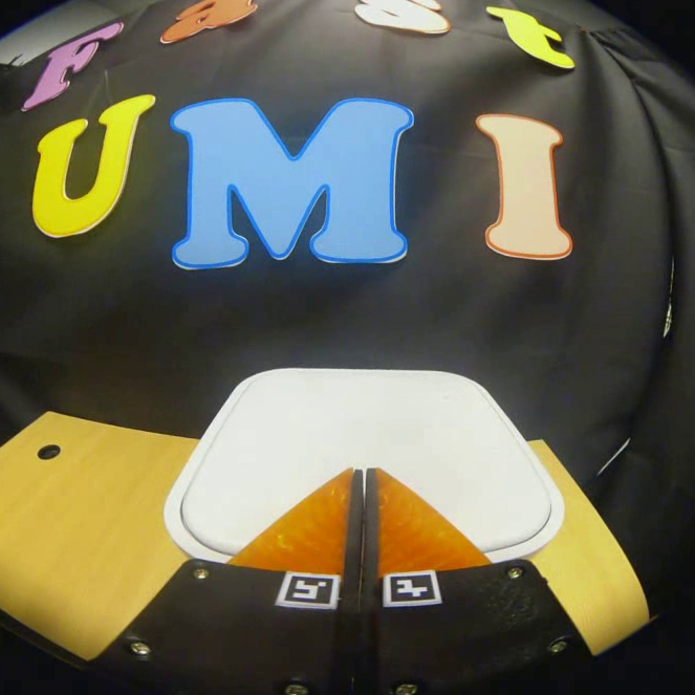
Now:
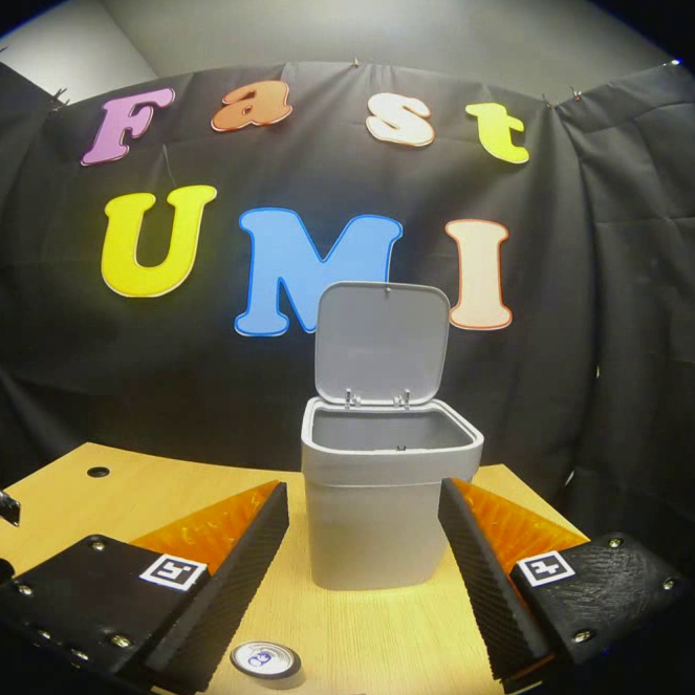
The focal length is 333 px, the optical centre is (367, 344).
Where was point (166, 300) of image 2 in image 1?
[97, 234]
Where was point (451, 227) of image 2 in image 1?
[485, 122]
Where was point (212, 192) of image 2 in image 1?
[149, 100]
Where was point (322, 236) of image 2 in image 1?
[292, 128]
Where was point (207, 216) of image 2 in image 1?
[141, 128]
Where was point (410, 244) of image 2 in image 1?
[427, 139]
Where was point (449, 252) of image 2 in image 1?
[483, 151]
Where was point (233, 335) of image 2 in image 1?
[175, 270]
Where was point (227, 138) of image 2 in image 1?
[177, 48]
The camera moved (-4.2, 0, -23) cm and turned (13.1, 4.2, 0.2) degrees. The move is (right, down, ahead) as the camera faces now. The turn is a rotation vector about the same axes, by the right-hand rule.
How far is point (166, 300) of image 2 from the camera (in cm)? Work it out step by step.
Same point in image 1: (97, 234)
Lens distortion: too large to triangulate
Estimated depth: about 62.0 cm
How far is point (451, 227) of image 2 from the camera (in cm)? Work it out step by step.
Same point in image 1: (485, 122)
Lens distortion: too large to triangulate
Estimated depth: about 70.8 cm
